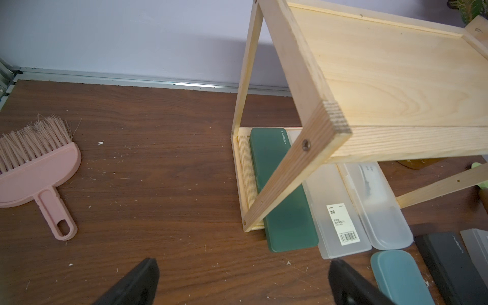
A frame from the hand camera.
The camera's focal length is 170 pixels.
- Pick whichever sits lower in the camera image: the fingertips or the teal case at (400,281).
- the teal case at (400,281)
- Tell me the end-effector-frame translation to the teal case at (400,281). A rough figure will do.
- right 25 cm, down 19 cm and forward 10 cm
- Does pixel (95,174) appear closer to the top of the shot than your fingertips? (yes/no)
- yes
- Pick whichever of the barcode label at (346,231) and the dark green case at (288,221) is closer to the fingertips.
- the dark green case
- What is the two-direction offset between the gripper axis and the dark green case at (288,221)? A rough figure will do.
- right 7 cm and down 10 cm
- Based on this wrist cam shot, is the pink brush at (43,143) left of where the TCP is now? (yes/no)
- yes
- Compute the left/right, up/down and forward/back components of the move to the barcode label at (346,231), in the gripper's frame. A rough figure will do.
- right 15 cm, down 11 cm and forward 12 cm
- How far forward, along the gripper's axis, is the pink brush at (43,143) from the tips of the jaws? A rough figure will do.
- around 19 cm
